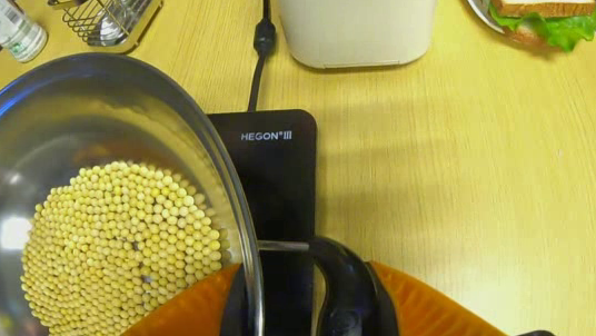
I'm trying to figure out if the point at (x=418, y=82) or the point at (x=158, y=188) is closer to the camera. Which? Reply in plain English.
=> In this photo, of the point at (x=418, y=82) and the point at (x=158, y=188), the one closer to the camera is the point at (x=158, y=188).
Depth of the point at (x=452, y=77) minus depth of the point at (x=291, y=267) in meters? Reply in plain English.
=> Measured from the camera, the point at (x=452, y=77) sits behind the point at (x=291, y=267) by 0.068 meters.
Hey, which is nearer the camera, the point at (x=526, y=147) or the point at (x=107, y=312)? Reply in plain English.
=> Between the point at (x=526, y=147) and the point at (x=107, y=312), the lens is nearest to the point at (x=107, y=312).
